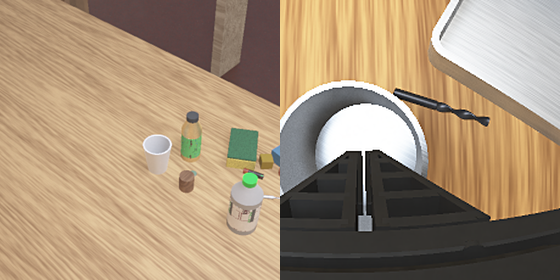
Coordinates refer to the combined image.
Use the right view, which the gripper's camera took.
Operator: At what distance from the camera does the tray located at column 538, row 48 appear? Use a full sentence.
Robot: The tray located at column 538, row 48 is at a depth of 9.9 inches.
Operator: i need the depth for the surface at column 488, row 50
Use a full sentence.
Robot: The distance between the camera and the surface at column 488, row 50 comes out to 9.8 inches.
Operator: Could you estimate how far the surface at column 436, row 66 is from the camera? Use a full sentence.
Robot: Measured from the camera, the surface at column 436, row 66 is 9.6 inches away.
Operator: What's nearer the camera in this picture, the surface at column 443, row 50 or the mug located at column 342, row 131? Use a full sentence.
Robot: Comparing the surface at column 443, row 50 and the mug located at column 342, row 131, the smaller distance from the camera belongs to the surface at column 443, row 50.
